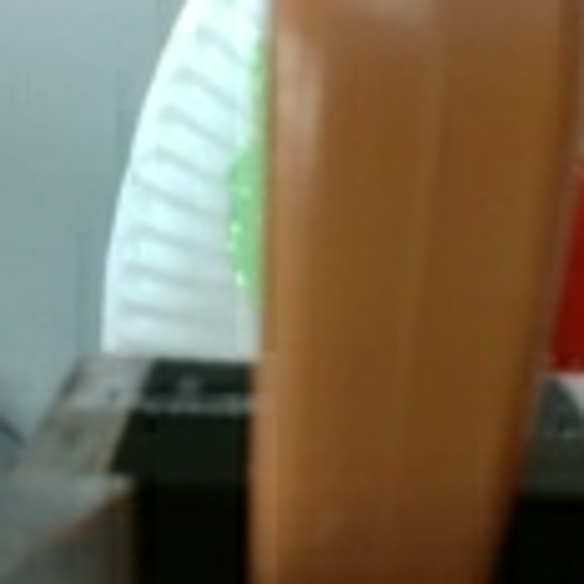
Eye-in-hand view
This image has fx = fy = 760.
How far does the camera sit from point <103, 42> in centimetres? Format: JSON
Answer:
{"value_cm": 21.6}
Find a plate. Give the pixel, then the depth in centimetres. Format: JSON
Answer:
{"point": [173, 229], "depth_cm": 17.2}
